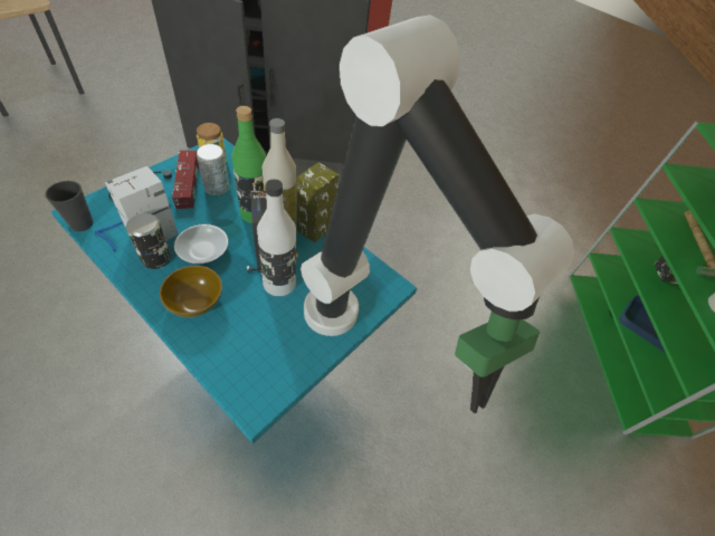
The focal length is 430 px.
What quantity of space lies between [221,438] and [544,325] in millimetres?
1306

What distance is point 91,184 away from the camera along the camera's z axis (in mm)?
1981

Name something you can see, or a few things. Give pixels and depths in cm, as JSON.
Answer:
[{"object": "bottle", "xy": [247, 163], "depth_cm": 96.2}, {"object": "box", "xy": [186, 180], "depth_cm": 112.3}, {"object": "can", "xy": [149, 240], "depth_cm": 91.4}]

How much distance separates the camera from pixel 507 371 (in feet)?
5.334

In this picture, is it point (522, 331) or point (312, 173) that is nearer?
point (522, 331)

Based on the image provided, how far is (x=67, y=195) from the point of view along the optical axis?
1.009 m

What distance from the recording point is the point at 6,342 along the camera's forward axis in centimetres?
148.5

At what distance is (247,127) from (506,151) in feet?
6.445

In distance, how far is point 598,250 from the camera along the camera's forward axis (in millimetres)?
2076

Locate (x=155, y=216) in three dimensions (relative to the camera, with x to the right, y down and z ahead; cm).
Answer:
(-45.7, -11.8, 97.5)

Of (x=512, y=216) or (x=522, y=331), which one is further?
(x=522, y=331)

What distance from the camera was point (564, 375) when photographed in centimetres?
164.0

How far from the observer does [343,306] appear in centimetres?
90.0

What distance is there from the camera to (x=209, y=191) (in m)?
1.141

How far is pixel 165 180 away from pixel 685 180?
1.608 meters

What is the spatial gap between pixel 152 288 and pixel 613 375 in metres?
1.639

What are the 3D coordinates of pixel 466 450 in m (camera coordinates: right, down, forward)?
(0.362, 0.607, 1.429)

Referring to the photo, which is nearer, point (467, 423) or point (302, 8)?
point (467, 423)
